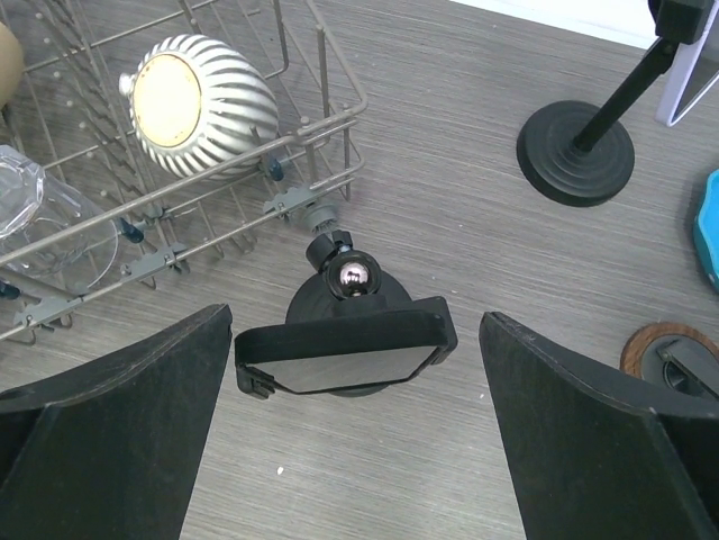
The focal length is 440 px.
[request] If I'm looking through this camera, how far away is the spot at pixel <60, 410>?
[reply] Roughly 2.7 in.
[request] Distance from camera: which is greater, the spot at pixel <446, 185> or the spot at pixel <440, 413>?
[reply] The spot at pixel <446, 185>.
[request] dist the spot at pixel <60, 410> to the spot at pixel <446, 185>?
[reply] Roughly 15.2 in.
